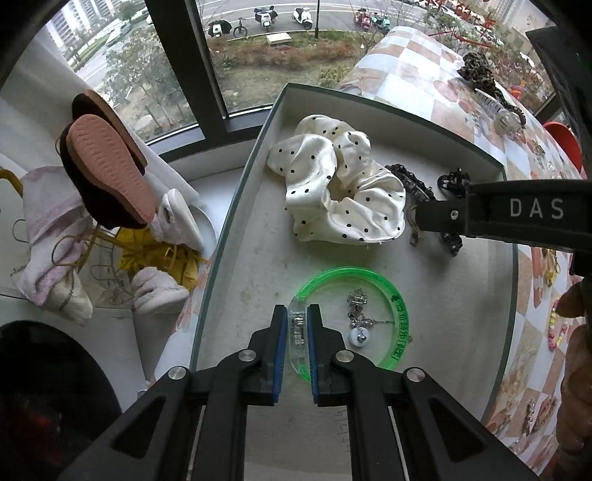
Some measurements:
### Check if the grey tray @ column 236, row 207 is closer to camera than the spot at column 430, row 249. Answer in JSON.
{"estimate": true}

